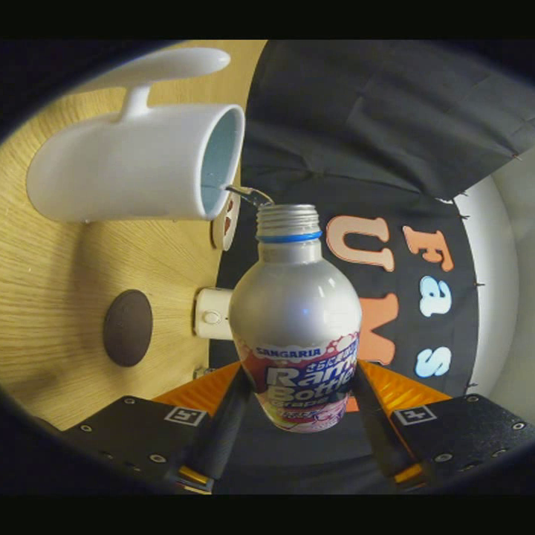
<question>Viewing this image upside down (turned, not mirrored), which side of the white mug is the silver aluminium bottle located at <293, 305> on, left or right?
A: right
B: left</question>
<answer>B</answer>
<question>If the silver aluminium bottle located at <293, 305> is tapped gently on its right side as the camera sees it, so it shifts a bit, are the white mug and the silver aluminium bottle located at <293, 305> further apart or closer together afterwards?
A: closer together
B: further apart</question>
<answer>A</answer>
